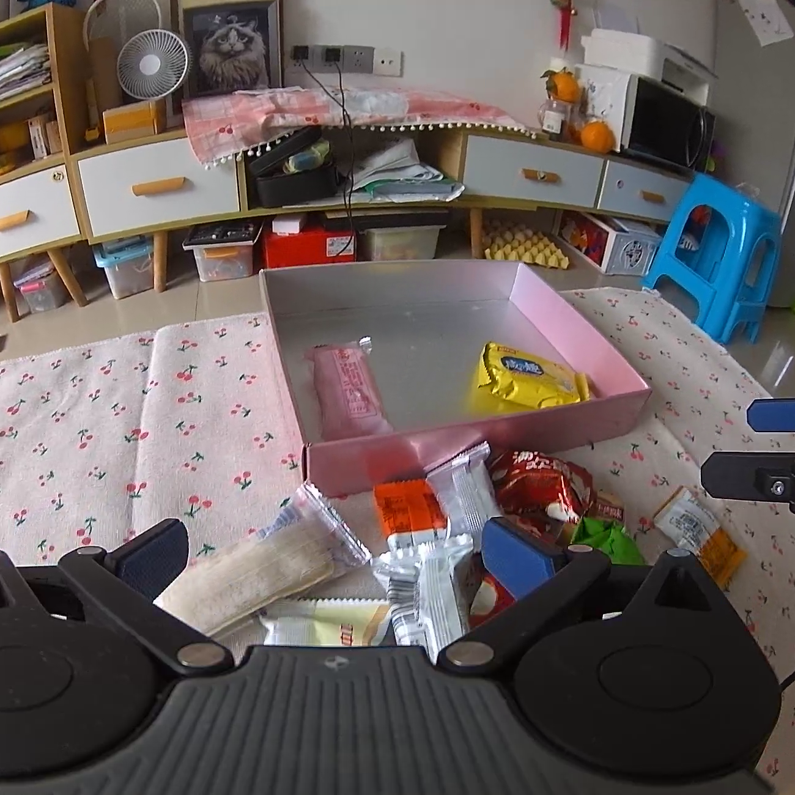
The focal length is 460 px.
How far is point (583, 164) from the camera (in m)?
0.983
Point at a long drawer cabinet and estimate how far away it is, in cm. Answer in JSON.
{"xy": [155, 184], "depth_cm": 84.7}
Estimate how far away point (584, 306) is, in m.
0.426
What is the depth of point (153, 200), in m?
0.878
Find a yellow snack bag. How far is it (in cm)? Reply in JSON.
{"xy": [528, 377], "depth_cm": 29.3}
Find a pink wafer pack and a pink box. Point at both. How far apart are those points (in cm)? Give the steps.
Pink wafer pack: pixel (351, 392), depth: about 26.9 cm
Pink box: pixel (399, 452), depth: about 23.4 cm
Difference across the image: about 4.0 cm
Depth difference = 26.9 - 23.4 = 3.5 cm
Distance = sqrt(difference across the image^2 + depth difference^2) = sqrt(4.0^2 + 3.5^2) = 5.3 cm
